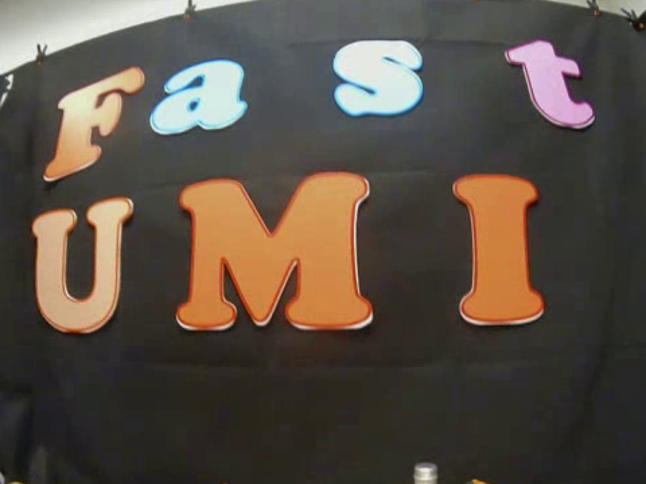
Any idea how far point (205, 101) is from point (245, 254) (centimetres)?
approx. 44 centimetres
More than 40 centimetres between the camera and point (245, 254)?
yes
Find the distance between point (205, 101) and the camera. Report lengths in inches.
approx. 37 inches
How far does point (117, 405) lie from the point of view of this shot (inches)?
approx. 30 inches
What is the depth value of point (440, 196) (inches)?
approx. 31 inches
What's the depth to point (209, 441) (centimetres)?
approx. 72 centimetres
